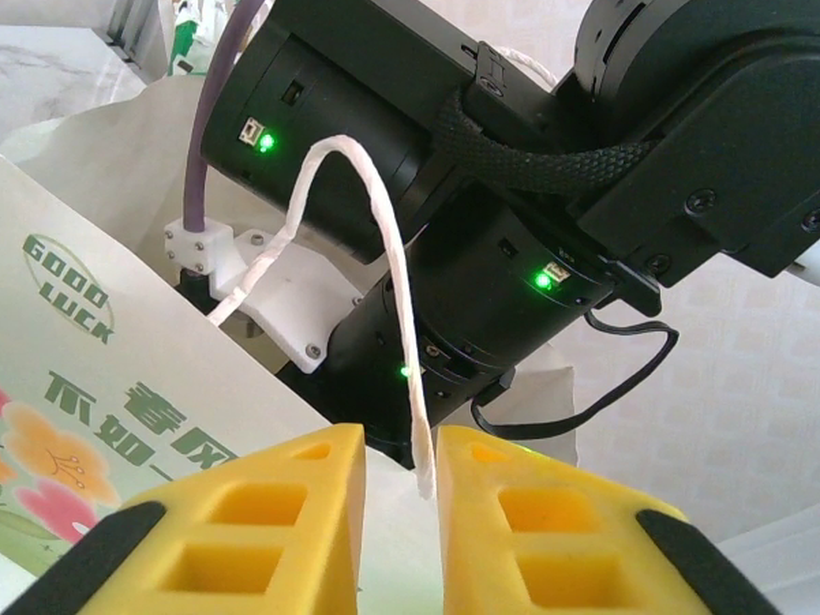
Q: Side of the paper bag located at (104,390) with respect to the end effector: left or right? Answer in a sentence.
A: It's left for the paper bag located at (104,390).
Q: Would a 9.5 cm advance of the TCP along its approach vector fall short of the paper bag located at (104,390)? Return a boolean.
A: false
